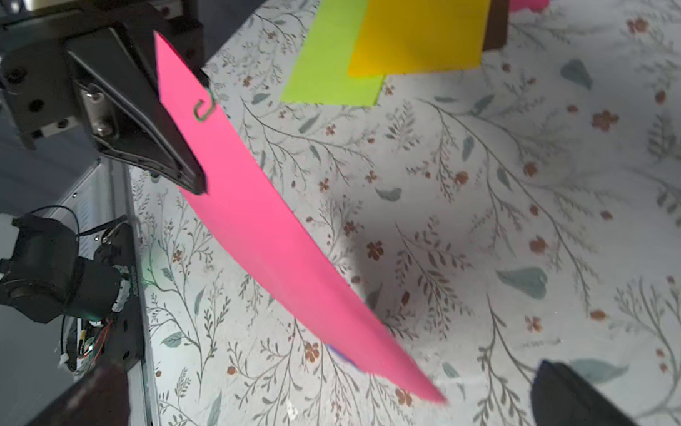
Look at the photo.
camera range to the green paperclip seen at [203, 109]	15.7 centimeters
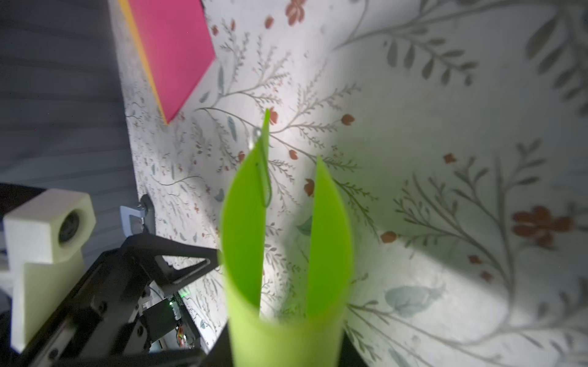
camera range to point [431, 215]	9.1 centimeters
